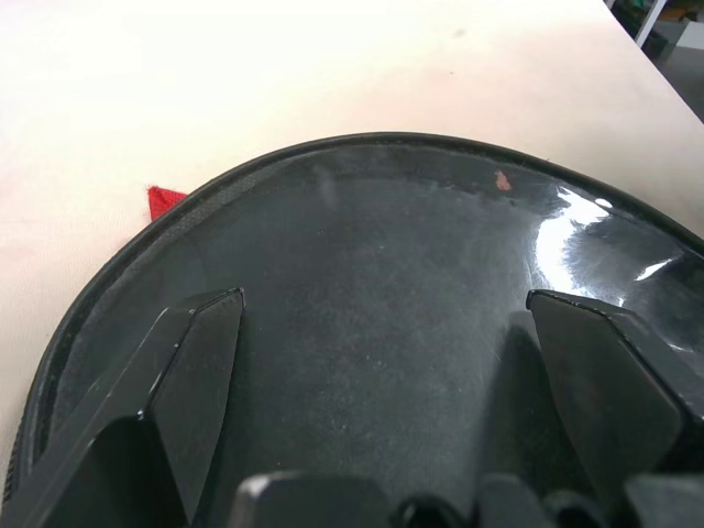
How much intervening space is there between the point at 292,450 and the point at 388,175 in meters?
0.10

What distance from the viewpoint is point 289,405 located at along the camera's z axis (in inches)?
3.78

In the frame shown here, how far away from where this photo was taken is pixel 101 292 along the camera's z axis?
111mm

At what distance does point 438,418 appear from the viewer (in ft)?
0.31

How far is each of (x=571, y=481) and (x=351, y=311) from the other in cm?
6.1

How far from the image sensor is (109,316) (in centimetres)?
10.6

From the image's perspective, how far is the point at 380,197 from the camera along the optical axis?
14.3 centimetres

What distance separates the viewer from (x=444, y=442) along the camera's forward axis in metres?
0.09

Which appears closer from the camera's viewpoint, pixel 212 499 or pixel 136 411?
pixel 136 411

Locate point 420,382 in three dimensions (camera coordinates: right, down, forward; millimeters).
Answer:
(16, 27, 101)

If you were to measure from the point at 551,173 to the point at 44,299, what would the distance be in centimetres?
16.9

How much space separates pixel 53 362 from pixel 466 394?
94mm

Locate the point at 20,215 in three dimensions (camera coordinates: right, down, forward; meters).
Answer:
(-0.117, -0.019, 0.150)

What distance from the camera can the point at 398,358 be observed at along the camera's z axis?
0.10 m

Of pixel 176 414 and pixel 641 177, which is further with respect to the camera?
pixel 641 177

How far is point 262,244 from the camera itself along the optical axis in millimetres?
128

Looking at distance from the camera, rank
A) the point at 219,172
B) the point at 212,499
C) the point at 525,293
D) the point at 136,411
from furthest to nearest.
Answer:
the point at 219,172 > the point at 525,293 > the point at 212,499 > the point at 136,411

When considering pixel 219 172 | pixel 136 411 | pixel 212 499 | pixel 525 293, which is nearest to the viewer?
pixel 136 411

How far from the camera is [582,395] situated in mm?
80

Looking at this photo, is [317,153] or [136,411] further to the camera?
[317,153]

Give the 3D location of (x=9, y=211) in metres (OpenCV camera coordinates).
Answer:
(-0.122, -0.020, 0.151)

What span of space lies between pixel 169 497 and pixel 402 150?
0.13 m
